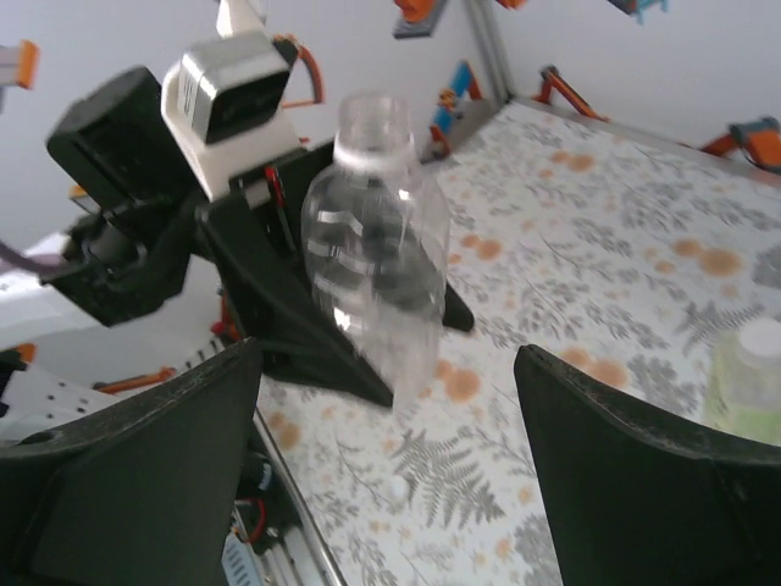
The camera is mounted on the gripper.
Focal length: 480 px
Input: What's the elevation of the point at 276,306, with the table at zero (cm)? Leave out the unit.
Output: 41.3
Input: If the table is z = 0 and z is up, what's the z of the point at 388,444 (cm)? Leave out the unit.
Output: 0.0
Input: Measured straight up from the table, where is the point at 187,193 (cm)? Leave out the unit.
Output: 42.4
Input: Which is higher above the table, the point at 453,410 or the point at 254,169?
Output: point at 254,169
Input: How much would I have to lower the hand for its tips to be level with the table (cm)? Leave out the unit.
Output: 43.5
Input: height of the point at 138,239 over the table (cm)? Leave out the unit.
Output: 42.0
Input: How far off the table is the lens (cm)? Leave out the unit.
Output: 55.2
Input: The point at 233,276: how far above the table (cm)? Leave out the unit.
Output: 42.8
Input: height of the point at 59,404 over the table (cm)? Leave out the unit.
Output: 27.9
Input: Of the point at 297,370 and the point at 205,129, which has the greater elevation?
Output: point at 205,129
